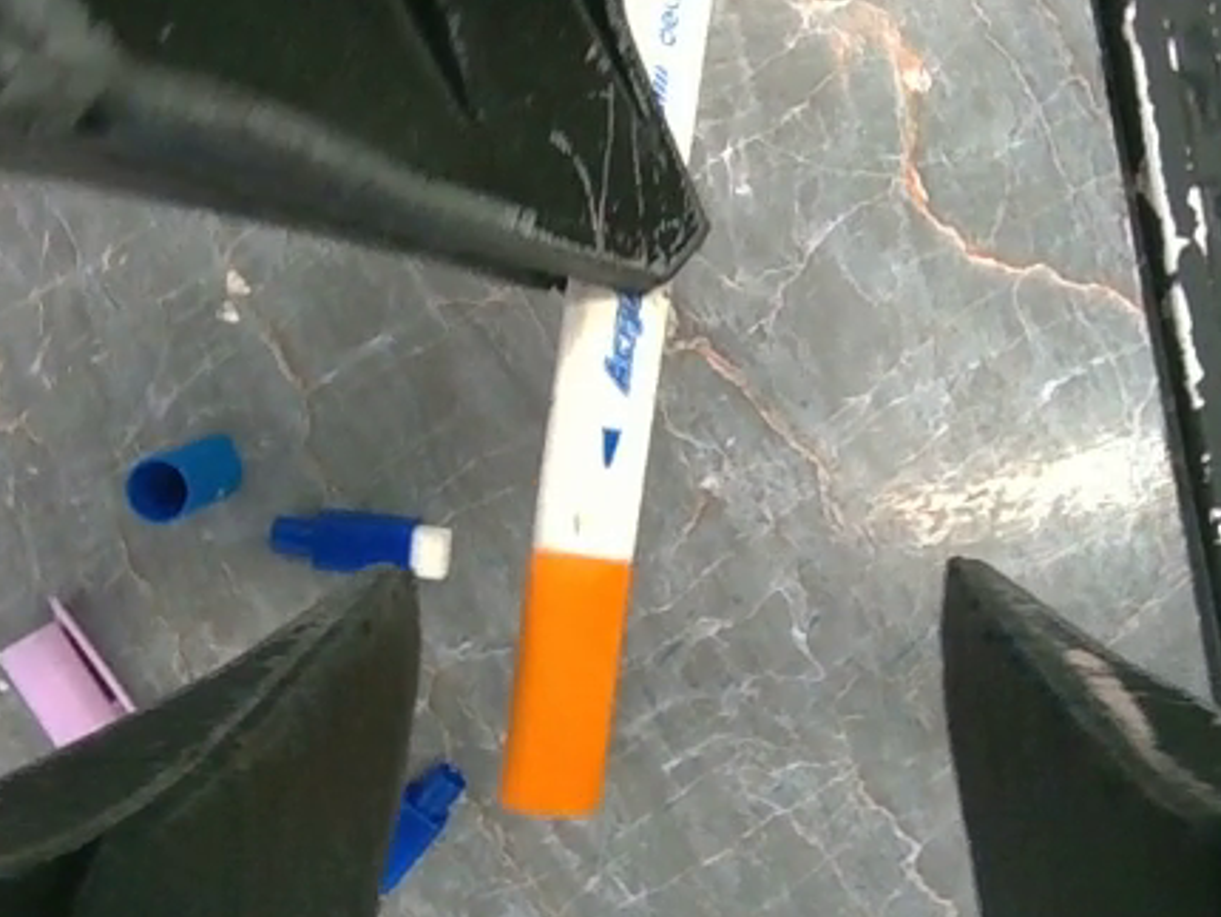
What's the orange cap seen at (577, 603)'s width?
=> 0.5 in
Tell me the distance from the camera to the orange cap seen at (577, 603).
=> 5.6 in
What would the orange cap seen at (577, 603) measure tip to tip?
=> 1.2 in
